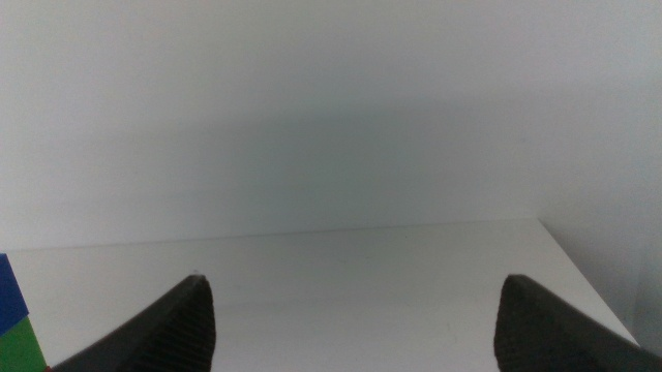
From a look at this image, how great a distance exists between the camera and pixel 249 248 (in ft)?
1.990

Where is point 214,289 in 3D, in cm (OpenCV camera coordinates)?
(-13.2, 11.8, 52.9)

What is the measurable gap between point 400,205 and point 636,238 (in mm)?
319

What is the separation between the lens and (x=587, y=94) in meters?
0.573

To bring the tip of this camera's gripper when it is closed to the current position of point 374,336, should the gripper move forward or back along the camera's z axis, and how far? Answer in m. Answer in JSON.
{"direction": "forward", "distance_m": 0.312}

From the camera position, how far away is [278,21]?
22.10 inches

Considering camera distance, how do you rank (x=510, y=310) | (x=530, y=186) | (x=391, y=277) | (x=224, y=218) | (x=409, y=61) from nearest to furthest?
(x=510, y=310)
(x=391, y=277)
(x=409, y=61)
(x=530, y=186)
(x=224, y=218)

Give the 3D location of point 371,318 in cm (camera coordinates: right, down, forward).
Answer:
(3.9, 13.0, 45.6)

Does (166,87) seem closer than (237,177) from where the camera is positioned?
Yes

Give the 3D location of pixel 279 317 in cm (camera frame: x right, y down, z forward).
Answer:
(-5.2, 13.3, 47.0)

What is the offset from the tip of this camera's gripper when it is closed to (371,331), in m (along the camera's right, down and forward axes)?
(0.031, 0.105, 0.321)

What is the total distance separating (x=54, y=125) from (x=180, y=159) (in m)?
0.172

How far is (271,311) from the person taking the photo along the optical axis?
48.1 cm

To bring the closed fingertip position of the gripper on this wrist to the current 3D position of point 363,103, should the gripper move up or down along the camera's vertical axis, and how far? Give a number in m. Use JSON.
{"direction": "up", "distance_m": 0.135}

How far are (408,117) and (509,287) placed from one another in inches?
19.73

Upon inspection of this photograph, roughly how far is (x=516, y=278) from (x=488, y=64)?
0.508 metres

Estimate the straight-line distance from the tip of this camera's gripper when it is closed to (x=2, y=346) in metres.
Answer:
0.326

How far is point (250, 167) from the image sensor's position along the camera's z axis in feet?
2.079

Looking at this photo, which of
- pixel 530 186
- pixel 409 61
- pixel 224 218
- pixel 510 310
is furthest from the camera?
pixel 224 218

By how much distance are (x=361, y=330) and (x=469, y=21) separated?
37.3cm

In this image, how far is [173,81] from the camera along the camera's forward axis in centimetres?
59.4

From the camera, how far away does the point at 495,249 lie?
563mm

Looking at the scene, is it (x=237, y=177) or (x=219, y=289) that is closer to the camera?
(x=219, y=289)

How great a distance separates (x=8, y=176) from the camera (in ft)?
2.170

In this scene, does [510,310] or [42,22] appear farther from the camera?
[42,22]

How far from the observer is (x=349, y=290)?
1.661ft

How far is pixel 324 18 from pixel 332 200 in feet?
0.781
